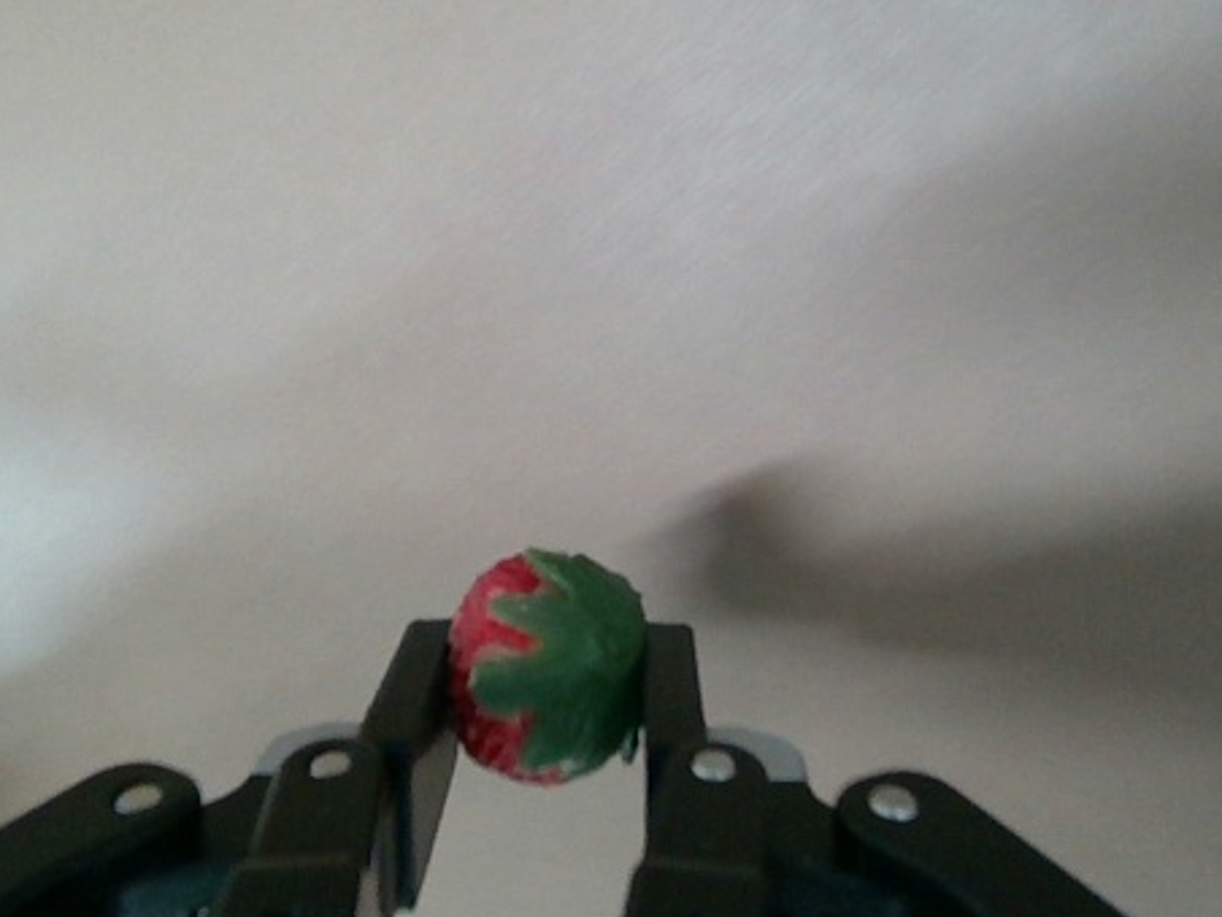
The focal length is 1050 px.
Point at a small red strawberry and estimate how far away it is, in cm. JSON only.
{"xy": [547, 637], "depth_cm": 14.6}
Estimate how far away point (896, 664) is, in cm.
18.3
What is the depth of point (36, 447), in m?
0.27
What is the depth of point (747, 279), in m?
0.18
